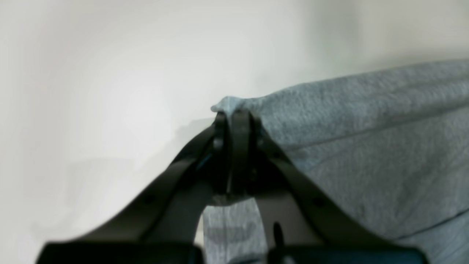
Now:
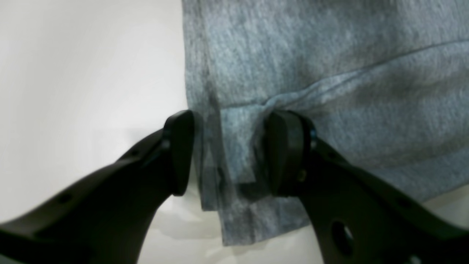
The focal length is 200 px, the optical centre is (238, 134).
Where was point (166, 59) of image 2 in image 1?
out of view
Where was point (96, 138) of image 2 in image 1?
out of view
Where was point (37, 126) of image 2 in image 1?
out of view
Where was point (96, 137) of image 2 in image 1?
out of view
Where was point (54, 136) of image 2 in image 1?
out of view
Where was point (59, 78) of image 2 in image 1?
out of view
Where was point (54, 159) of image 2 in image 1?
out of view
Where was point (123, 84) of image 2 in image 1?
out of view
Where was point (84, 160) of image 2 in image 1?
out of view
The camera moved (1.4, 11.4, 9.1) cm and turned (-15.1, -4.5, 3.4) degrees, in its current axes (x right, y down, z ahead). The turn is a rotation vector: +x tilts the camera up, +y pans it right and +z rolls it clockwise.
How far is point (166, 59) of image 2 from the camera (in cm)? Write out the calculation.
In image 1: out of view, so can't triangulate
Depth by eye ≈ 11.1 cm
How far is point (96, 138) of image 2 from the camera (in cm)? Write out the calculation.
In image 1: out of view, so can't triangulate
Depth by eye ≈ 12.0 cm
